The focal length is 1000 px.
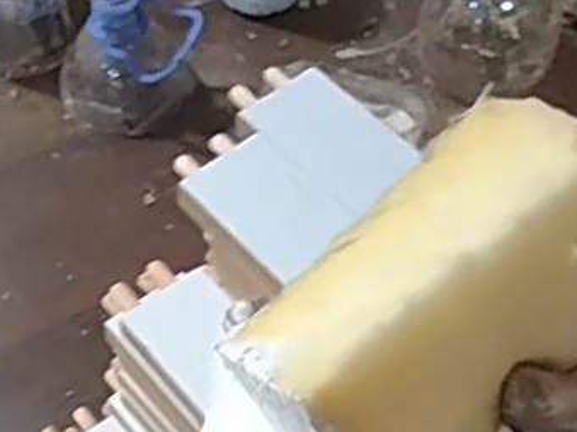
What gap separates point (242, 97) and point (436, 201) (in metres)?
0.245

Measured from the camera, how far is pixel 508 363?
0.753ft

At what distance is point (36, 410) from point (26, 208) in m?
0.149

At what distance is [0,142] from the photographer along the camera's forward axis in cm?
67.0

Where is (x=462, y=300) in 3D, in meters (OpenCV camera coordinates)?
(0.036, 0.018, 0.215)

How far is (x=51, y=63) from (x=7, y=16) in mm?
54

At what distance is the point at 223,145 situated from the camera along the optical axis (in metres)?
0.451

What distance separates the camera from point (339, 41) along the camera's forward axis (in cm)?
75.4

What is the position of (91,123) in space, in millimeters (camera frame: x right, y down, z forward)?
(-134, -63, 678)

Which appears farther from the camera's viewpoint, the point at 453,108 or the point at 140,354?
the point at 453,108

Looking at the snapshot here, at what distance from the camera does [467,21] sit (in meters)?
0.696

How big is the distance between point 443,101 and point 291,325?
1.741 ft

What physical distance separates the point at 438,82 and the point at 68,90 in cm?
25.9

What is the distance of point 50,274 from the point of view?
0.614 metres

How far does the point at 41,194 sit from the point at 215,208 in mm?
262

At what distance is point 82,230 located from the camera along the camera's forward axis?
0.634m

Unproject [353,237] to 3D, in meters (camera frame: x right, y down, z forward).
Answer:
(0.015, 0.005, 0.244)

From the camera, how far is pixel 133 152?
67.0 cm

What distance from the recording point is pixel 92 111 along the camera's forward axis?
67.9cm
